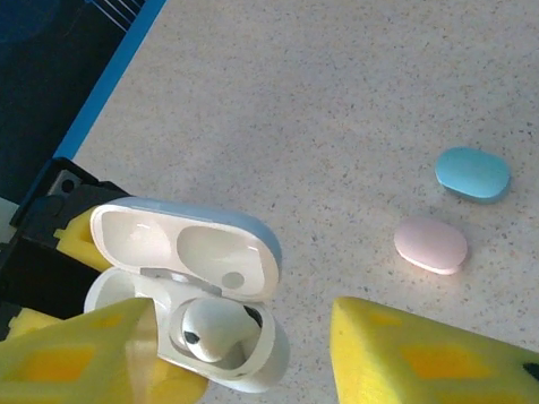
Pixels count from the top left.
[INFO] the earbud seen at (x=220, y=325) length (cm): 1.9
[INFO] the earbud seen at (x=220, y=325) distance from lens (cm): 10.6
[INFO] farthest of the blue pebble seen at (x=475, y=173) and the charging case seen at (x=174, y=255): blue pebble
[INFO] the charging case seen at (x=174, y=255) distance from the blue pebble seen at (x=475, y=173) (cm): 33.6
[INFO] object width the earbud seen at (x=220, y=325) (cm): 1.4
